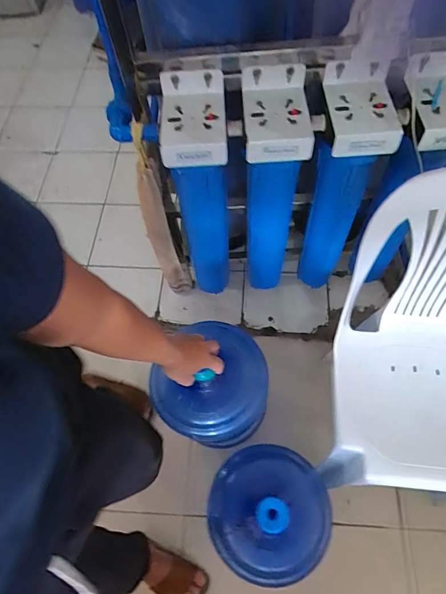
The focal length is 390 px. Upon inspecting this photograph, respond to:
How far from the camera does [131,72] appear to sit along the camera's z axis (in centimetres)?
70.9

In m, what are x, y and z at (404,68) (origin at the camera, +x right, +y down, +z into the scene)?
(0.315, -0.397, 0.677)

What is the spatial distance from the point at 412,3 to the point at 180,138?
0.392 metres

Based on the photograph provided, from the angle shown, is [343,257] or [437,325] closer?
[437,325]

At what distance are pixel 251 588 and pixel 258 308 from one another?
2.676 feet

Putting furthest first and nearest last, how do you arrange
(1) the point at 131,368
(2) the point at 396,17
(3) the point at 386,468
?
(1) the point at 131,368
(3) the point at 386,468
(2) the point at 396,17

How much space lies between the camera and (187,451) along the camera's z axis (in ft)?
3.779

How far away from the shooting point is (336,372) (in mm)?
908

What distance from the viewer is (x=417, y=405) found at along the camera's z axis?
0.880 m

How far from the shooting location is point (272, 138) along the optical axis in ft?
2.173

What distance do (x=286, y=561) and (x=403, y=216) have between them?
0.677 meters

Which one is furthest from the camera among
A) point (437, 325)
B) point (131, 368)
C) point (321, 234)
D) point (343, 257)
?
point (343, 257)

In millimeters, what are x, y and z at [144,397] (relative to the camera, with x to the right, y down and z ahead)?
(-240, 306, 1190)

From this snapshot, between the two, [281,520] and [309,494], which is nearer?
[281,520]

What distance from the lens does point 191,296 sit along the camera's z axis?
4.449 ft

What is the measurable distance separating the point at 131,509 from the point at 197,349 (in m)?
0.729

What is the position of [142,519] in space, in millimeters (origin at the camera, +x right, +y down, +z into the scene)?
(-231, 641, 1126)

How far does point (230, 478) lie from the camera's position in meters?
0.836

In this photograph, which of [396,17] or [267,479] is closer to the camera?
[396,17]

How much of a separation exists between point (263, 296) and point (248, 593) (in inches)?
34.36

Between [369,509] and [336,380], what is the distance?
45.6 centimetres

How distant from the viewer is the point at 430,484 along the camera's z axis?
29.96 inches

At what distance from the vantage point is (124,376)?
1197 mm
